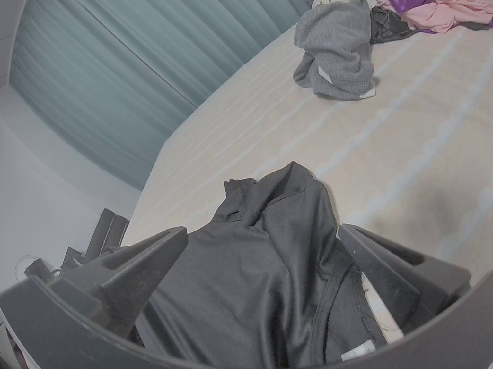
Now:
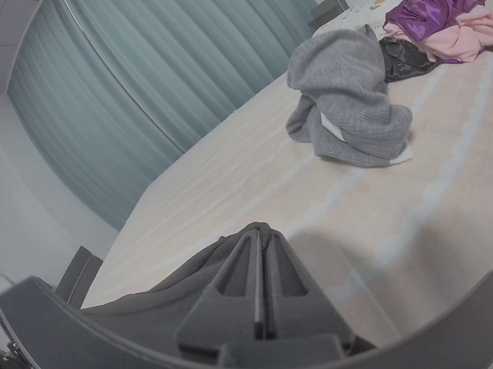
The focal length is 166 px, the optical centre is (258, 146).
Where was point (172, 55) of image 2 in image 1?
[176, 14]
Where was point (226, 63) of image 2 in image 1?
[232, 18]
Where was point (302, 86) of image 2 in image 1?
[305, 46]
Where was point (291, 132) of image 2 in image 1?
[297, 80]
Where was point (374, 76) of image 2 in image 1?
[356, 40]
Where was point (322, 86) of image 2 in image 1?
[318, 47]
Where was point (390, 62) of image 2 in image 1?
[376, 28]
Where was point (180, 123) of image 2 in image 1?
[189, 80]
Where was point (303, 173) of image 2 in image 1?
[305, 106]
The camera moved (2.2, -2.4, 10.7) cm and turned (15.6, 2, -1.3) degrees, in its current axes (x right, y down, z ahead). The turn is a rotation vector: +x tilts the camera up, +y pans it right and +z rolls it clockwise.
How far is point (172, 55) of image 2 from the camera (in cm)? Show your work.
Match in image 1: (176, 14)
Lens distortion: too large to triangulate
Depth by eye ≈ 109.3 cm
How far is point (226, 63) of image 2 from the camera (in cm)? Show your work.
Match in image 1: (232, 18)
Lens distortion: too large to triangulate
Depth by eye ≈ 119.0 cm
